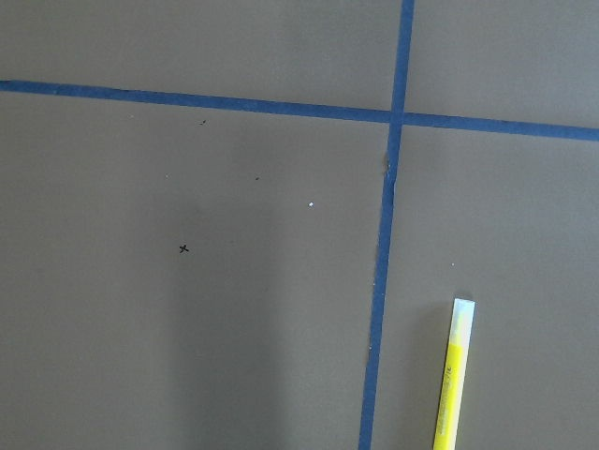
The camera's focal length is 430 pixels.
Measured from the camera, pixel (52,247) is thirty-seven centimetres away.
Measured point to point, pixel (313,194) and pixel (303,241) are four centimetres apart.
The camera sees pixel (313,194) at a depth of thirty-six centimetres.
Pixel (82,191) sits thirty-seven centimetres from the camera.
From the lens, pixel (303,241) is about thirty-six centimetres away.
From where the picture was taken, pixel (94,411) is about thirty-seven centimetres away.
Along the camera's viewing axis, pixel (224,145) is thirty-six centimetres out.
